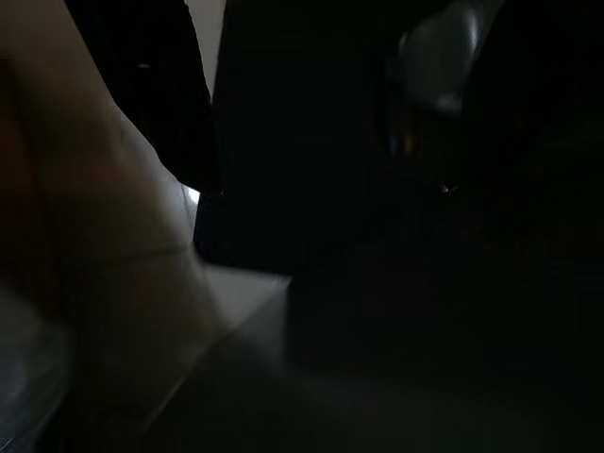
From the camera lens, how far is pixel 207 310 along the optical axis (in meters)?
0.719

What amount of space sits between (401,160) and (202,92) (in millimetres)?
611

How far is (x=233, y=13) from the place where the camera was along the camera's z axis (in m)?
0.640

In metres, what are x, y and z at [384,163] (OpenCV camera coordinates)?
(0.144, -0.127, 0.654)

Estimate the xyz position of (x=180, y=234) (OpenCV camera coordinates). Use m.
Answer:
(-0.227, -0.004, 0.704)

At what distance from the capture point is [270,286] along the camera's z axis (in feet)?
2.298

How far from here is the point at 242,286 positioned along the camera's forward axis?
2.322 ft

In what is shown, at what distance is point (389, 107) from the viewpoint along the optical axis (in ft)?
2.058

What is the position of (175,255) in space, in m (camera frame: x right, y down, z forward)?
(-0.240, 0.035, 0.711)

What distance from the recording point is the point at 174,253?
2.331 feet

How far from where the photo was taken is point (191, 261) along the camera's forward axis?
0.709m

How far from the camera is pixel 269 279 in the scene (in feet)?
2.297

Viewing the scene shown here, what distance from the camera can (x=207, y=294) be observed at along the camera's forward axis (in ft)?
2.356
